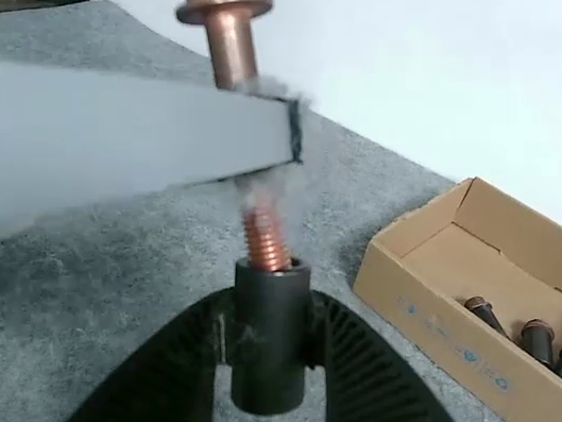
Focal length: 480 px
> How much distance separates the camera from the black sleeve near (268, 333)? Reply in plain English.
Maybe 11.7 cm.
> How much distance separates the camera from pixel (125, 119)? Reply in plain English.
Maybe 8.1 cm.
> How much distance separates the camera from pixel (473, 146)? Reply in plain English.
Maybe 46.9 cm.
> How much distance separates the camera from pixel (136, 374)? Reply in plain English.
Maybe 9.1 cm.
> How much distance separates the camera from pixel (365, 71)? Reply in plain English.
Maybe 50.2 cm.
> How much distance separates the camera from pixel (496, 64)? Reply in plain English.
Maybe 43.0 cm.
